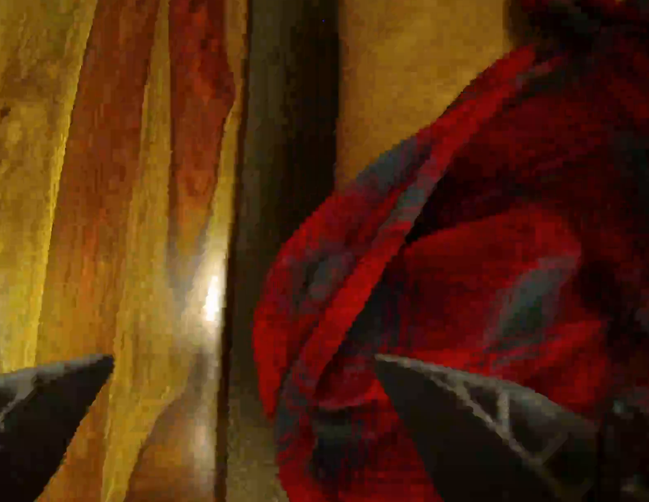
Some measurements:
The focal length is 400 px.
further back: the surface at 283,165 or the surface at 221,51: The surface at 283,165
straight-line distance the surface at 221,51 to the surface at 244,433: 777 mm
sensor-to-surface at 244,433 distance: 870 mm
